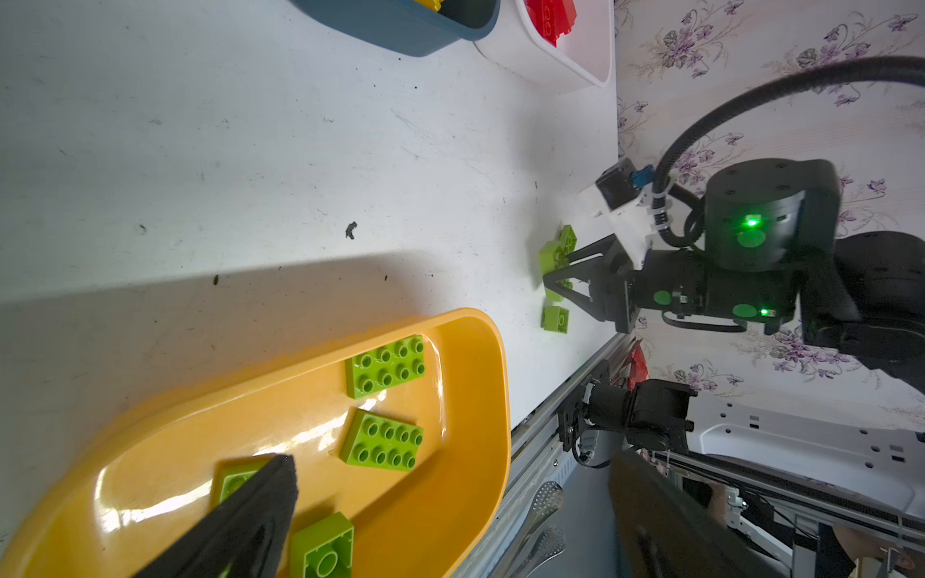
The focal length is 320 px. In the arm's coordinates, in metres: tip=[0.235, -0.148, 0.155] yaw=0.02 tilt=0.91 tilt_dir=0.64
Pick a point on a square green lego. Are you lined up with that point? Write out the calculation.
Square green lego: pixel (383, 442)
Going straight down, the gripper lands at: (283, 377)
Gap right in the picture ~ 0.068 m
Gap up in the picture ~ -0.057 m
Picture right, in the arm's axes = (cos(yaw), sin(yaw)) = (cos(0.02), sin(0.02)) = (1.000, 0.020)
Picture up, in the arm's axes = (-sin(yaw), cos(yaw)) = (-0.020, 1.000)
Move = gap right * picture right + gap up * picture up = 0.068 * (1.000, 0.020) + (-0.057) * (-0.020, 1.000) = (0.069, -0.056) m
Target = tip + move = (0.235, -0.148) + (0.069, -0.056) = (0.304, -0.204) m
Length of the move = sqrt(0.069**2 + (-0.056)**2) = 0.089 m
Lined up (within 0.02 m)? 0.089 >= 0.02, so no
